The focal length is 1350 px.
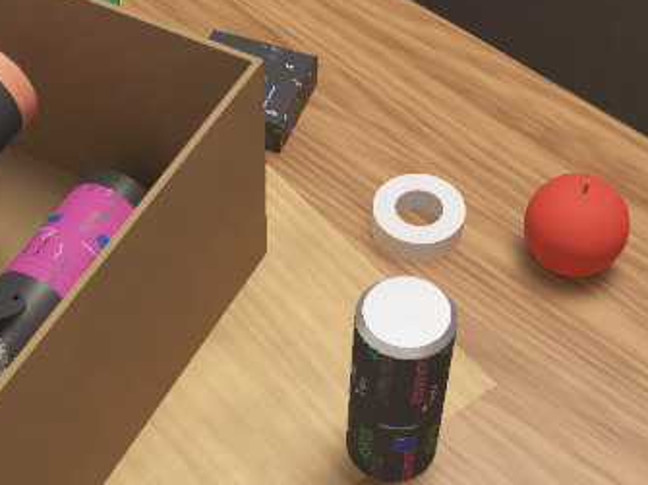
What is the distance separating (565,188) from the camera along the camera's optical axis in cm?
84.7

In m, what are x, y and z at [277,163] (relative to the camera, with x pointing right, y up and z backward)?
(-0.032, 0.055, -0.937)

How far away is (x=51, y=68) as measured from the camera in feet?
2.78

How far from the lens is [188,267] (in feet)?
2.52

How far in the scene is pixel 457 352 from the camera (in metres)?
0.84

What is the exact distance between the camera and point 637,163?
944mm

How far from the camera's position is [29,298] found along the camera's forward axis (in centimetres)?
78.3

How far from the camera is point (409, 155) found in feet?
3.10

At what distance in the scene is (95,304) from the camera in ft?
2.20

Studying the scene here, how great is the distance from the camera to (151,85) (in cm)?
81.2
